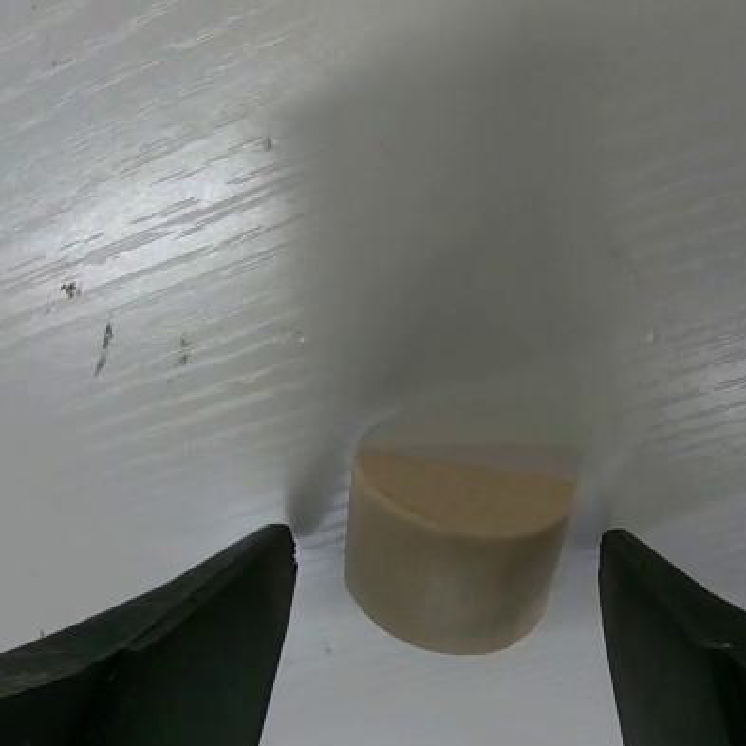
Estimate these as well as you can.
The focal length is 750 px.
Input: Please work out how wide the tan cylinder is. Reply in plain English.
Output: Close to 4.0 centimeters.
Input: Report the depth value at the tan cylinder. Reply in plain English.
Output: Close to 13.3 centimeters.
